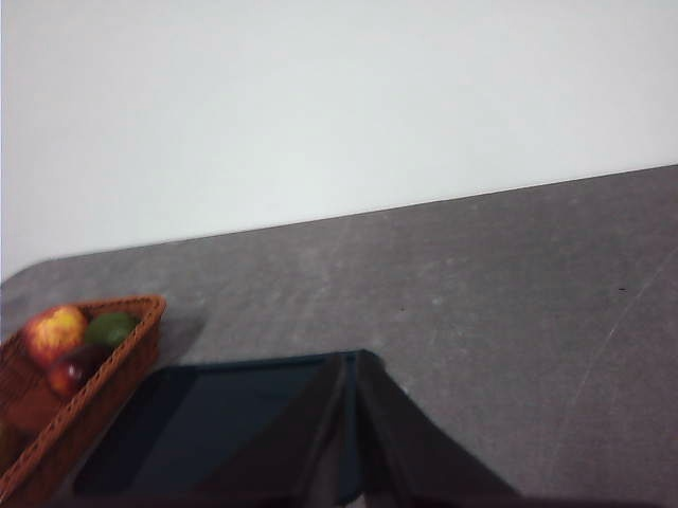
> Is it point column 352, row 271 or the plate near column 212, row 418 that's farther from the camera?
Point column 352, row 271
> Is it point column 66, row 328 or point column 647, row 129 that's farther from the camera?
Point column 647, row 129
> Is it point column 534, row 345 or point column 23, row 47 that's farther from the camera?
Point column 23, row 47
